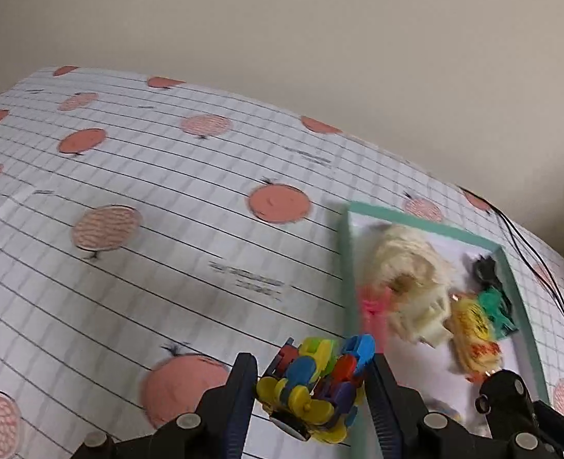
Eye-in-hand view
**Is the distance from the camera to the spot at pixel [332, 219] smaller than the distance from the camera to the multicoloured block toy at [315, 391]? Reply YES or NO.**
NO.

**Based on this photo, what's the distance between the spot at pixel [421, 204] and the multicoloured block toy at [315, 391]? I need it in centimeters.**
37.5 centimeters.

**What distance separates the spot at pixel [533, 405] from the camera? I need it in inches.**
5.2 inches.

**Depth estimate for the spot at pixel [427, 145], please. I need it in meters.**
0.496 meters.

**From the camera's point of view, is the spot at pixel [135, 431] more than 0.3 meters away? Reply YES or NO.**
NO.

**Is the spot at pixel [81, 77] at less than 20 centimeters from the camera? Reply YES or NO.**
NO.

